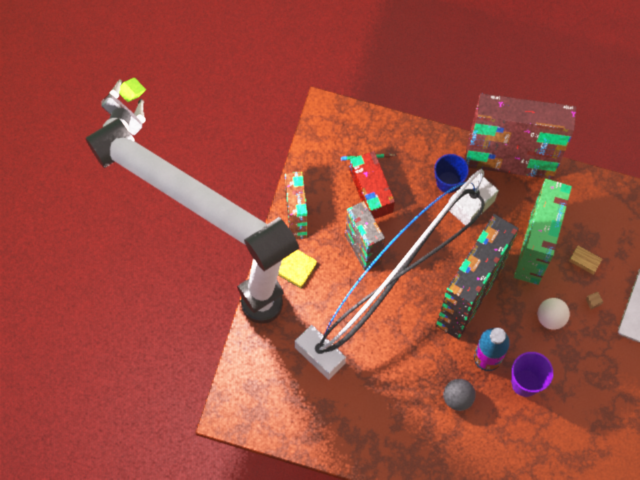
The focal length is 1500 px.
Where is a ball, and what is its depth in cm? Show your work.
Pixel: (459, 394)
Endpoints: (444, 395), (475, 395)
Span in pixels = 475 − 444 = 31 px
Physical span ≈ 6.4 cm
Distance from the camera = focal length × physical span / span in pixels = 1500 × 6.4 / 31 = 309.7 cm
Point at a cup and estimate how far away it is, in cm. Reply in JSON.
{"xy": [531, 374], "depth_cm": 317.9}
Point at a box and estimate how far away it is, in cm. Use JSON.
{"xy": [364, 235], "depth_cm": 309.0}
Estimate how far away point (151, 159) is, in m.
2.80
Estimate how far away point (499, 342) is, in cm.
301.5
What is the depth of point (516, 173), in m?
3.32
